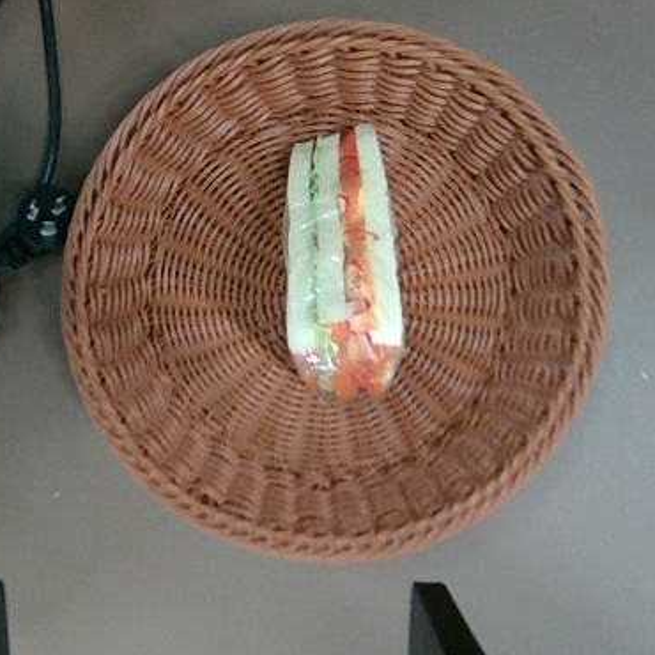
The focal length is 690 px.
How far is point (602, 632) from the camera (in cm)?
45.5
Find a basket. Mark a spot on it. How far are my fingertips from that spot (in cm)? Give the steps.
Where the fingertips would meet: pixel (214, 590), depth: about 16.3 cm
Basket: pixel (192, 386), depth: about 42.6 cm
Ahead = object depth - fingertip depth = 42.6 - 16.3 = 26.3 cm
Right of the fingertips: about -3.3 cm
Down from the fingertips: about -4.2 cm
Straight-line distance = sqrt(ahead^2 + right^2 + down^2) = sqrt(26.3^2 + (-3.3)^2 + (-4.2)^2) = 26.8 cm
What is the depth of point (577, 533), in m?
0.443
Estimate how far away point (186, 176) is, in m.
0.400
